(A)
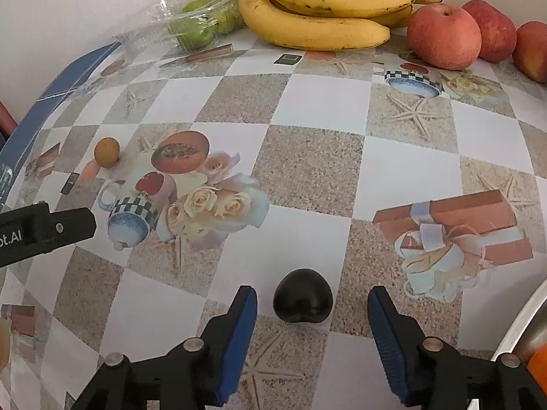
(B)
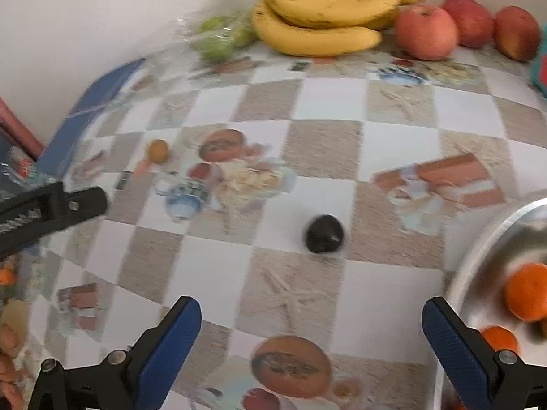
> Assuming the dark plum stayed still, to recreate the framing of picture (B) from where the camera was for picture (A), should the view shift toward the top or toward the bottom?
toward the bottom
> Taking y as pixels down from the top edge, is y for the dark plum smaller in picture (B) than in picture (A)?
yes
